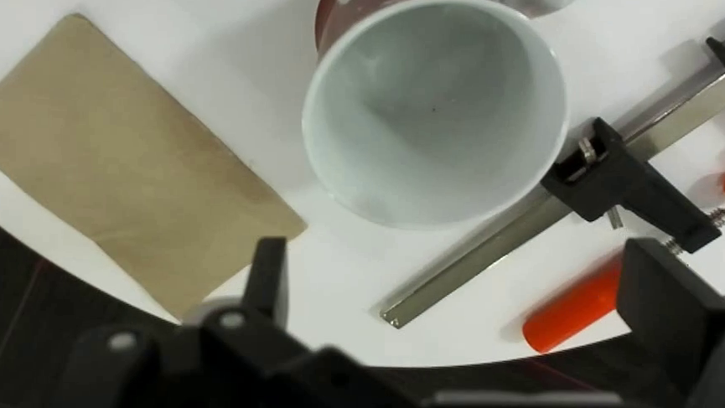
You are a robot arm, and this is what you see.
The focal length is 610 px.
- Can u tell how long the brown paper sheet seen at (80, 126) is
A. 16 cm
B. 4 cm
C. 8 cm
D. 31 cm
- A. 16 cm
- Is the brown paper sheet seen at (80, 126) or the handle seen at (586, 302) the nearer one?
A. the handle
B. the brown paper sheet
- B. the brown paper sheet
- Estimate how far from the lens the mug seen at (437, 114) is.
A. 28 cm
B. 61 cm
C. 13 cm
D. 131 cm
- A. 28 cm
